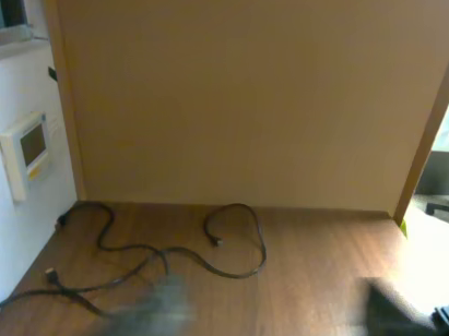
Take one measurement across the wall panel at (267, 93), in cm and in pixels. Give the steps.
True span ≈ 84.1 cm
Endpoints: (62, 93), (437, 93)
Span in pixels = 437 - 62 = 375 px
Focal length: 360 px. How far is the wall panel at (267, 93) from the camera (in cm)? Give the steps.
Distance from the camera = focal length · true span / span in pixels = 360 · 84.1 / 375 = 80.7 cm
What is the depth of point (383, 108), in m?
0.84
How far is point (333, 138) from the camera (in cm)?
86.6
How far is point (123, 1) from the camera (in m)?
0.69
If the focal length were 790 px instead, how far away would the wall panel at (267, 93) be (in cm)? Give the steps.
Distance from the camera = focal length · true span / span in pixels = 790 · 84.1 / 375 = 177.2 cm
